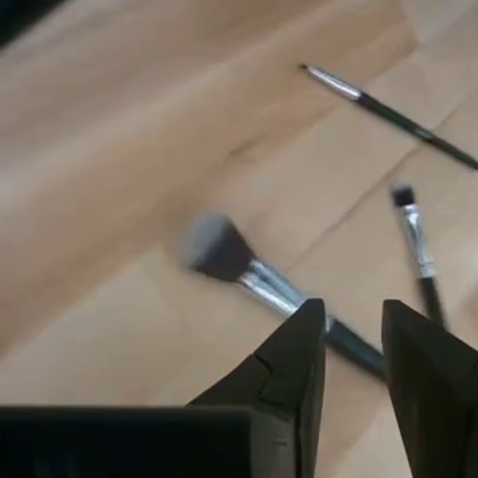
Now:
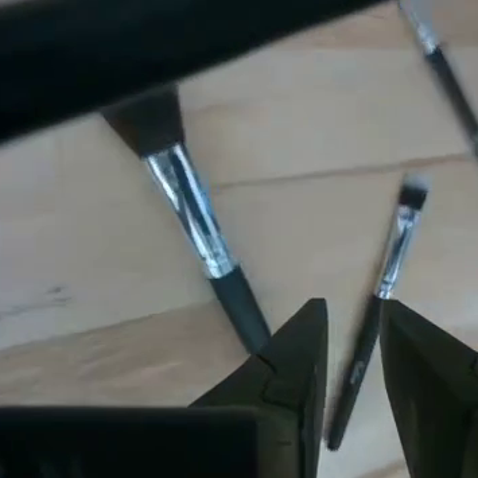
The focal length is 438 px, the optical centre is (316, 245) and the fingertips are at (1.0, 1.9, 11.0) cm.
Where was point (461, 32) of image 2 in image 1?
[367, 71]
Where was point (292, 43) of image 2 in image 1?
[277, 148]
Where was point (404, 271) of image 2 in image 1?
[432, 246]
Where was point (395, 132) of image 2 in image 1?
[367, 161]
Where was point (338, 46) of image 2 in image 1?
[303, 132]
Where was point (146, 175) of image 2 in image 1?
[240, 292]
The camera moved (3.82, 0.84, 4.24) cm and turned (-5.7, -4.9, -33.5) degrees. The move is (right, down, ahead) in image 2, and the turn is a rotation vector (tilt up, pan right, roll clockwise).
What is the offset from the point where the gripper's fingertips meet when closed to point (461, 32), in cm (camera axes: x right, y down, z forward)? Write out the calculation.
Same point in image 1: (367, 71)
Lens distortion: small
With the camera's turn undone = (367, 71) rotated by (5.7, 4.9, 33.5) degrees = (513, 89)
Disparity in y = 89 − 32 = 57 px
Pixels from centre = 89 − 245 = -156 px
Depth = (focal length × move down − pixels from centre × move ahead) ÷ disparity = (438 × 0.84 − (-156) × 4.24) ÷ 57 = (367.92 − (-661.44)) ÷ 57 = 1029.36 ÷ 57 = 18.1 cm
Right of the camera = (x − centre x) × depth ÷ focal length = (461 − 316) × 18.1 ÷ 438 = 6.0 cm
Down from the camera = (y − centre y) × depth ÷ focal length = (32 − 245) × 18.1 ÷ 438 = -8.8 cm
Offset = (right, down, depth) − fingertips = (6.0, -8.8, 18.1) − (1.0, 1.9, 11.0) = (5.0, -10.7, 7.1) cm
If I closed now, would that point be between the fingertips? no
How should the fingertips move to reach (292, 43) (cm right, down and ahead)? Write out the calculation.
Same point in image 1: (277, 148)
Lens distortion: small
With the camera's turn undone = (277, 148) rotated by (5.7, 4.9, 33.5) degrees = (386, 108)
Disparity in x = 386 − 292 = 94 px
Pixels from centre = 386 − 316 = 70 px
Depth = (focal length × move right − pixels from centre × move ahead) ÷ disparity = (438 × 3.82 − 70 × 4.24) ÷ 94 = (1673.16 − 296.8) ÷ 94 = 1376.36 ÷ 94 = 14.6 cm
Right of the camera = (x − centre x) × depth ÷ focal length = (292 − 316) × 14.6 ÷ 438 = -0.8 cm
Down from the camera = (y − centre y) × depth ÷ focal length = (43 − 245) × 14.6 ÷ 438 = -6.7 cm
Offset = (right, down, depth) − fingertips = (-0.8, -6.7, 14.6) − (1.0, 1.9, 11.0) = (-1.8, -8.6, 3.6) cm
If I closed now, would that point be between the fingertips? no
